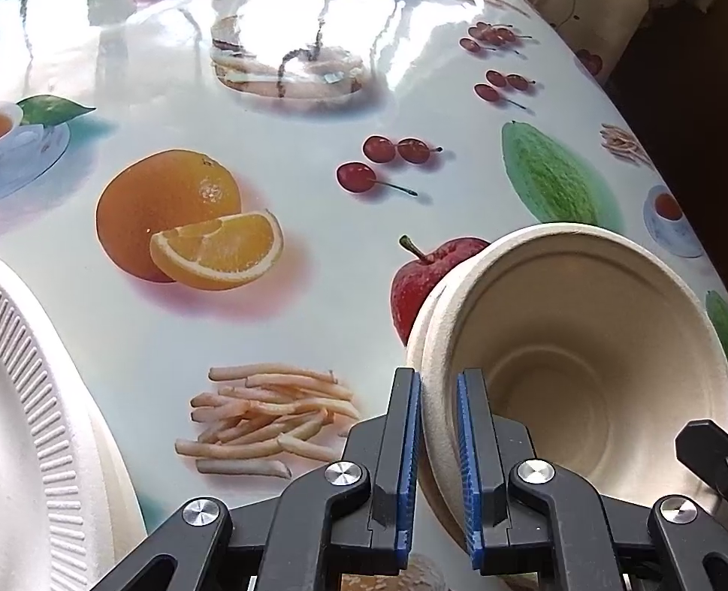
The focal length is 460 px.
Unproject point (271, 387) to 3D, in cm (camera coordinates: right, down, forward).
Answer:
(-3.4, 3.4, 16.5)

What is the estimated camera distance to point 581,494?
6.9 centimetres

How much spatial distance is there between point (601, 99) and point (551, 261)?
0.899 feet

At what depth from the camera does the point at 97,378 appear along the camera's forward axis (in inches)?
5.68

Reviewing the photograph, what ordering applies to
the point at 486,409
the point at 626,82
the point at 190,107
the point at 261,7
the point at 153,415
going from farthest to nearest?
the point at 626,82
the point at 261,7
the point at 190,107
the point at 153,415
the point at 486,409

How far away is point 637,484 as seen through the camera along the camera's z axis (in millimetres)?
146

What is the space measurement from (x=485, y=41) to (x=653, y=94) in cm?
76.0

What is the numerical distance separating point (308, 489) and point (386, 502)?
0.014 m

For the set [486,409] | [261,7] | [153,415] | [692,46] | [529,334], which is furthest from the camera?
[692,46]

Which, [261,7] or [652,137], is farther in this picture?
[652,137]

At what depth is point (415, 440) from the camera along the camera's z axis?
0.318 feet

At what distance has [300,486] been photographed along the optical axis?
0.079m

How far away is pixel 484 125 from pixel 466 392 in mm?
216

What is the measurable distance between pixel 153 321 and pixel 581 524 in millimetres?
151

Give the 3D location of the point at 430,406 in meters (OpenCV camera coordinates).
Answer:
(0.017, 0.029, 0.116)

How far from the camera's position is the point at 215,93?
8.33 inches

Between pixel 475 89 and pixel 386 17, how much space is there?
0.285ft

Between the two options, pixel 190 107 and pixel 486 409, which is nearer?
pixel 486 409

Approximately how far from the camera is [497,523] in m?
0.072

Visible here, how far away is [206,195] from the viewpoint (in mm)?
188

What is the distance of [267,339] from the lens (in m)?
0.172

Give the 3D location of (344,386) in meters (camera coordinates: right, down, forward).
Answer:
(-0.008, 0.035, 0.175)

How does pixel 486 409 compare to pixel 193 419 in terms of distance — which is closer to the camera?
pixel 486 409
